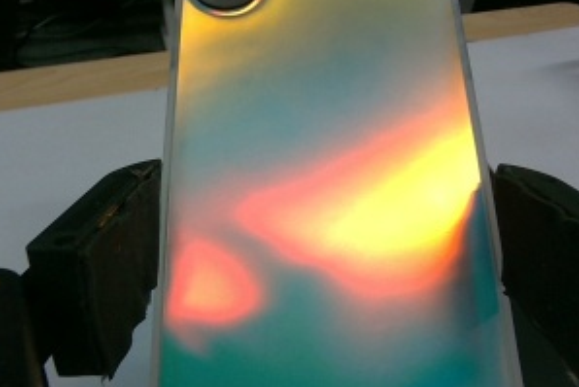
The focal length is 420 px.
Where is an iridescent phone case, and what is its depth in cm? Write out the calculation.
Position in the image: (335, 306)
Endpoints: (166, 173), (486, 173)
Span in the image = 486 - 166 = 320 px
True span: about 6.5 cm
Distance from the camera = focal length * true span / span in the image = 420 * 6.5 / 320 = 8.5 cm
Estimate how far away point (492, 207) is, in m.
0.085
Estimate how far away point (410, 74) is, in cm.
8.9
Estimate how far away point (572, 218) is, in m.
0.071
